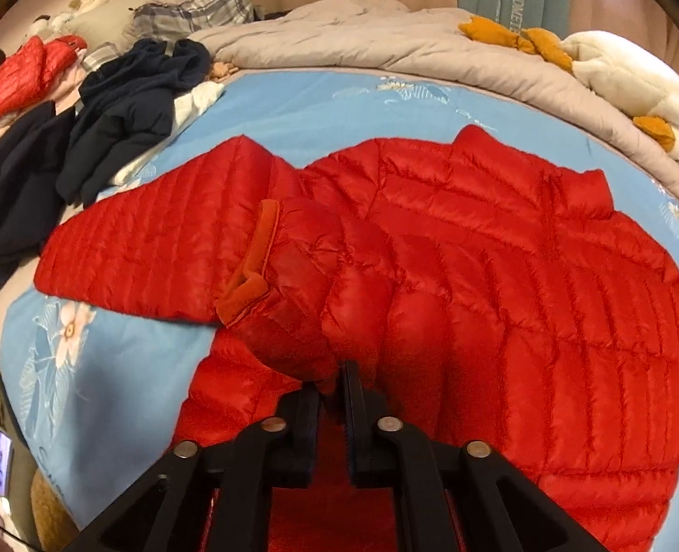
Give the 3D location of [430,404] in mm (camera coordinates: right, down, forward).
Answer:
(44, 60, 123)

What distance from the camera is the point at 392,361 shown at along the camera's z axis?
13.2 cm

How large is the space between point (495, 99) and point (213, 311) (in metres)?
0.525

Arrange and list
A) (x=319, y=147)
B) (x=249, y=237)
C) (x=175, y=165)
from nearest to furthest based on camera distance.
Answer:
(x=249, y=237)
(x=319, y=147)
(x=175, y=165)

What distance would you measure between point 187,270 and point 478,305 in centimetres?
18.8

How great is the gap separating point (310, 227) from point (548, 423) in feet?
0.546

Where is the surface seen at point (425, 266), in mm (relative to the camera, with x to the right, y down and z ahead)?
(49, -6, 162)

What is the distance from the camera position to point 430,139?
0.305m

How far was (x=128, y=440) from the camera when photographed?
149 mm

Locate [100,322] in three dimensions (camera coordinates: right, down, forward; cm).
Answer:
(-23.5, 4.1, 21.0)

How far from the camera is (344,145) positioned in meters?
0.307

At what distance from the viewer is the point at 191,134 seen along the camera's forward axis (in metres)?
0.389

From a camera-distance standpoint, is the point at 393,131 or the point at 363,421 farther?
the point at 393,131

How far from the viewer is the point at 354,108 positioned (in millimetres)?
364

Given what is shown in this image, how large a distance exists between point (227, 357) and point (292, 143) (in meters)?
0.260

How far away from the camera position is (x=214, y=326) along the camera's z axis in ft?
0.647

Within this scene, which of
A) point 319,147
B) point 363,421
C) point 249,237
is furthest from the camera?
point 319,147

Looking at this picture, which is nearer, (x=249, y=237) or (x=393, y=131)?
(x=249, y=237)

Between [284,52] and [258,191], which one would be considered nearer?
[258,191]

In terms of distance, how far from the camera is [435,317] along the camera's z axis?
14.3 cm

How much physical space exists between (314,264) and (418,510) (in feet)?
0.386

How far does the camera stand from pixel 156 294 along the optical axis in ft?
0.611

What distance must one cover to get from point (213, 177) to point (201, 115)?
1.157 ft
